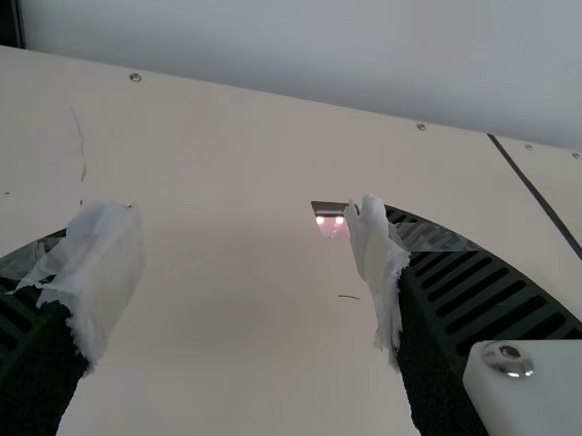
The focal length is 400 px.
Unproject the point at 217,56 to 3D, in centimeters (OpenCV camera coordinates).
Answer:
(-10.1, -22.4, 55.1)

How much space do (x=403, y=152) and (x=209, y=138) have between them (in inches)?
11.33

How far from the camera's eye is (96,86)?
45.2cm

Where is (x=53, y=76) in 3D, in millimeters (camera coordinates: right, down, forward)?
(-266, -158, 436)

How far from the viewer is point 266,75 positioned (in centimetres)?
58.7

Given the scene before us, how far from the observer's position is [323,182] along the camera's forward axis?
49.0 cm

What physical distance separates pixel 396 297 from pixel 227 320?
262mm

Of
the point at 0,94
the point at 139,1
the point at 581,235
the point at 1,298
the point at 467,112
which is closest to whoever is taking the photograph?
the point at 1,298

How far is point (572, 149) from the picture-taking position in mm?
853

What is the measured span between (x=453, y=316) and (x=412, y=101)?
0.652 meters

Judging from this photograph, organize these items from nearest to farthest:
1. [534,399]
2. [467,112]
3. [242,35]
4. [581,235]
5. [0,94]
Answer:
[534,399] → [0,94] → [242,35] → [581,235] → [467,112]

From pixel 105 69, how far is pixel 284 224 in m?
0.289

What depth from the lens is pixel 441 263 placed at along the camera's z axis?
0.321ft

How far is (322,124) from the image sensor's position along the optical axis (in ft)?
1.856

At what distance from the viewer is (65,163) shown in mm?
374

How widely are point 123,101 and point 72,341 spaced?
16.43 inches

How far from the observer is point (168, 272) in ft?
1.136

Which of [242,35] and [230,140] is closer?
[230,140]

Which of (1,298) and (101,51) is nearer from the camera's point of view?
(1,298)

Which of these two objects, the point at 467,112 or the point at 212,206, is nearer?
the point at 212,206

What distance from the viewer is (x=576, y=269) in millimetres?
563

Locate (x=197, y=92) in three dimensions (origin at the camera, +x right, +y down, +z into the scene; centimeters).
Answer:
(-12.0, -16.1, 51.0)

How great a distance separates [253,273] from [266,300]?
0.028m
